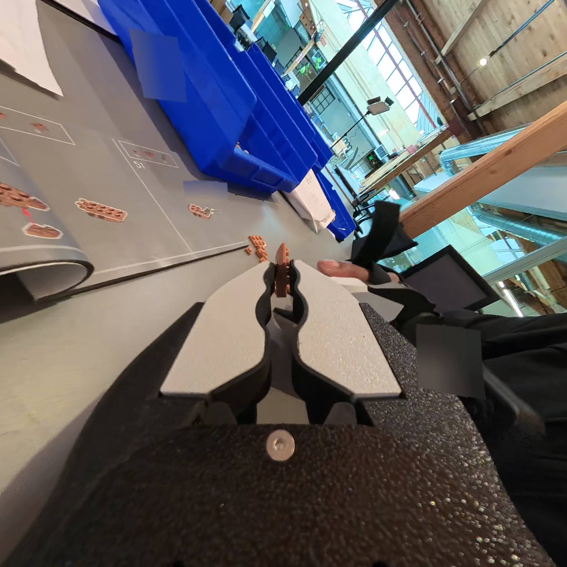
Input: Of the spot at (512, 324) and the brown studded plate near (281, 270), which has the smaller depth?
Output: The brown studded plate near (281, 270).
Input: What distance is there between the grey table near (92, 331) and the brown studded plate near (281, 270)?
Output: Somewhere around 4 inches.
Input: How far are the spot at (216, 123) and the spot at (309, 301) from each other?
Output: That's roughly 10 inches.
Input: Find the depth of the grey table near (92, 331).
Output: 5 inches.
